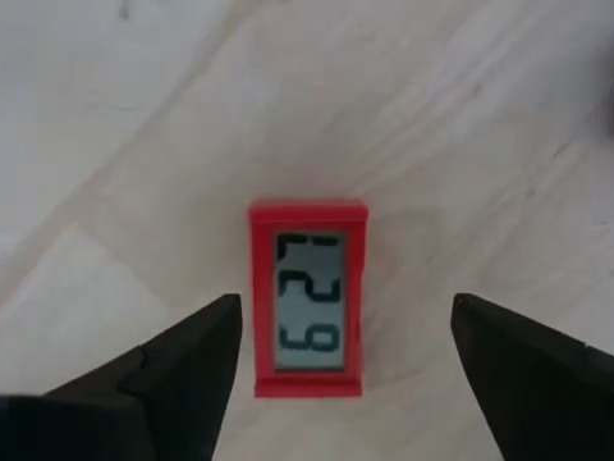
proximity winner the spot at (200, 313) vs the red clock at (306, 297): spot at (200, 313)
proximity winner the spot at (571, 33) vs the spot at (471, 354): spot at (471, 354)
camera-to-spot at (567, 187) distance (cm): 13
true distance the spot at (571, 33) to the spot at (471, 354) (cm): 9
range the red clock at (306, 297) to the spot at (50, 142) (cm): 9
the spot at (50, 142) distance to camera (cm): 13
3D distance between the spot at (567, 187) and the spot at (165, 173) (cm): 13
